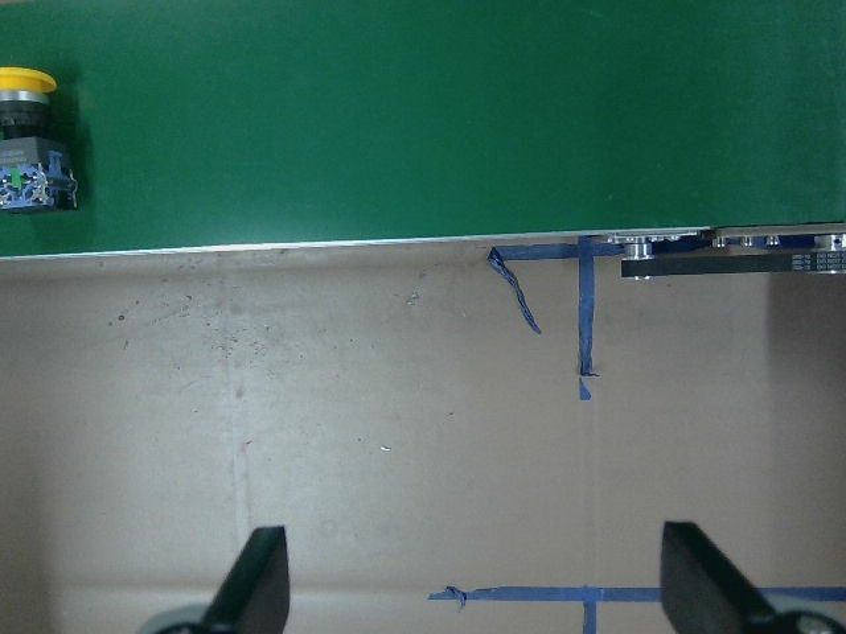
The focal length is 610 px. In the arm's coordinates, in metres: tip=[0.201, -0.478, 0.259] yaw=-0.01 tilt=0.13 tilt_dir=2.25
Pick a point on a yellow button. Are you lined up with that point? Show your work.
Yellow button: pixel (28, 131)
Spot straight below the gripper: (477, 396)
Error right in the picture ≈ -0.248 m
Error up in the picture ≈ 0.166 m
Picture right, in the arm's axes = (cos(yaw), sin(yaw)) = (cos(-0.01), sin(-0.01)) = (1.000, -0.010)
Picture up, in the arm's axes = (-sin(yaw), cos(yaw)) = (0.010, 1.000)
Move = error right × picture right + error up × picture up = -0.248 × (1.000, -0.010) + 0.166 × (0.010, 1.000) = (-0.246, 0.168) m
New position = tip + move = (0.201, -0.478) + (-0.246, 0.168) = (-0.045, -0.310) m
Distance to move = √((-0.246)² + 0.168²) = 0.298 m
Lined up (within 0.02 m)? 0.298 ≥ 0.02, so no
